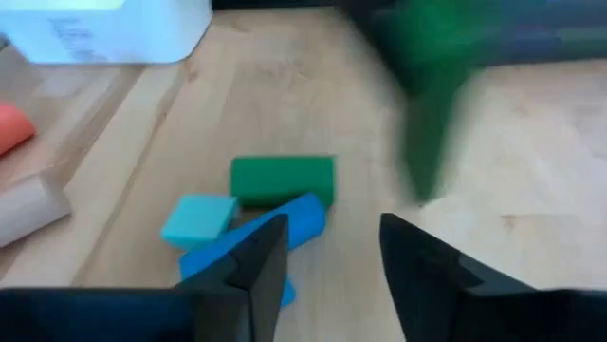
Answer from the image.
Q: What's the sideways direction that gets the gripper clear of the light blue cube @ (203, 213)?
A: Right
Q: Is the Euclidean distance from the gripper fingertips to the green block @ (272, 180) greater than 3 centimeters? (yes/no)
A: Yes
